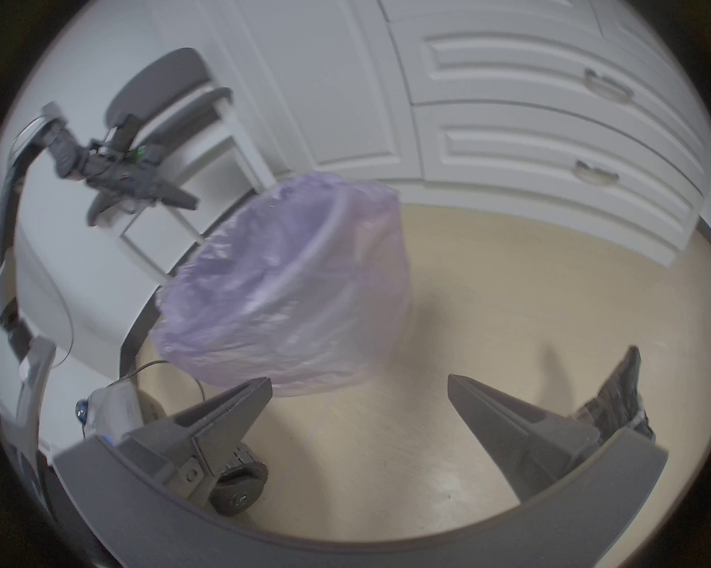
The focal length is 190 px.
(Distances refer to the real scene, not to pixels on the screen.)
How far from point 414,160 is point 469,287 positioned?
32.6cm

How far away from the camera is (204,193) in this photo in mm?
770

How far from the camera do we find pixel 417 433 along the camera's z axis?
217 mm

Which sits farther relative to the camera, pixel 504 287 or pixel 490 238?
pixel 490 238

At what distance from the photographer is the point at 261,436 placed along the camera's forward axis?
0.872 feet

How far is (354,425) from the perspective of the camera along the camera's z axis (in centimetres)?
24.8

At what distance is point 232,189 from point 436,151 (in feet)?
3.38

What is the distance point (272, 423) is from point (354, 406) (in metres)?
0.16

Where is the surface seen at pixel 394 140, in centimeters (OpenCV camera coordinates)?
(9.3, -34.5, 39.0)

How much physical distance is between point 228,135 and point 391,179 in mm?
408

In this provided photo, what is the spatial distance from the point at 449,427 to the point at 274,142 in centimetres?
86.5

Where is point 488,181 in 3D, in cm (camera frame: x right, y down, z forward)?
(30.2, -23.3, 35.1)

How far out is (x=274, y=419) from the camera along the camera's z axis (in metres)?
0.28

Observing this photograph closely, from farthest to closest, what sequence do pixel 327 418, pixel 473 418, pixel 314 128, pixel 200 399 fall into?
pixel 314 128, pixel 200 399, pixel 327 418, pixel 473 418

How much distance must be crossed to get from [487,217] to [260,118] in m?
0.75

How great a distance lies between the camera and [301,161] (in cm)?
57.4

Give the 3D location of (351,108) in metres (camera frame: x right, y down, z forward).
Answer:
(-0.009, -0.421, 0.359)

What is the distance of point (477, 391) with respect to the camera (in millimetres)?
67

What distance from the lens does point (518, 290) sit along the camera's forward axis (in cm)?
28.5

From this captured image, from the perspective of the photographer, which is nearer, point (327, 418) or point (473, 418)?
point (473, 418)

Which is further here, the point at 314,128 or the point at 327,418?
the point at 314,128

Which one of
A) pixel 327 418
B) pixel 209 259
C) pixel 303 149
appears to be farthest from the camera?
pixel 303 149

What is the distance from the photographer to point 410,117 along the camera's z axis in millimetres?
326
